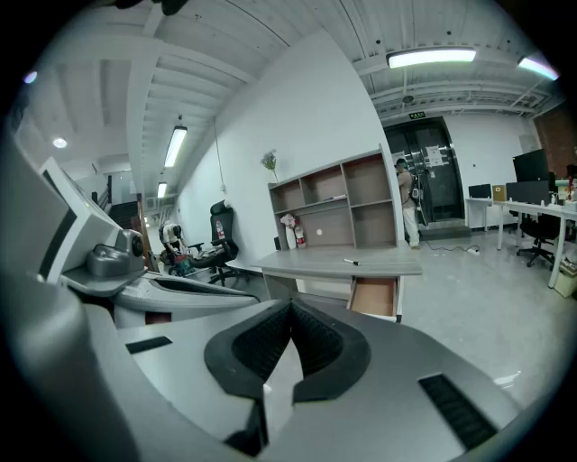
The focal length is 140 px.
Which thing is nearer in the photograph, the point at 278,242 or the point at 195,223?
the point at 278,242

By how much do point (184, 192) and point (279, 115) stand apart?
3408 millimetres

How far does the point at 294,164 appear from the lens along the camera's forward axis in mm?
1094

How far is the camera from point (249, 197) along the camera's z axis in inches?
59.29

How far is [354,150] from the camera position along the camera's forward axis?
80.6 centimetres

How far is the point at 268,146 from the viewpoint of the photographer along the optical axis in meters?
1.21

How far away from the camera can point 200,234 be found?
8.912ft

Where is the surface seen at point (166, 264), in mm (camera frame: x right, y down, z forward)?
(-2913, 774, 2459)

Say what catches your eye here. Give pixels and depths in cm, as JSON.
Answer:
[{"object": "marker", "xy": [352, 262], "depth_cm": 62.2}]

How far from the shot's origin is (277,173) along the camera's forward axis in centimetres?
121.5

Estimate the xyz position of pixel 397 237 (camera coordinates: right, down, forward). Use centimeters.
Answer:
(60.2, 3.6, 66.6)

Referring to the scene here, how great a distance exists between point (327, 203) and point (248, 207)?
3.170ft

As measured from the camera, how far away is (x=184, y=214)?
3.32m

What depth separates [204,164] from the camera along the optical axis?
2072 mm

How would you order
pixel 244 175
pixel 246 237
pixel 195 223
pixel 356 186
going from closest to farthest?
pixel 356 186, pixel 244 175, pixel 246 237, pixel 195 223

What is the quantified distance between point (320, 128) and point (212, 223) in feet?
6.03

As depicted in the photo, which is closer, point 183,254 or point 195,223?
point 183,254

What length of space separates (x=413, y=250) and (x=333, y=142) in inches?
34.42
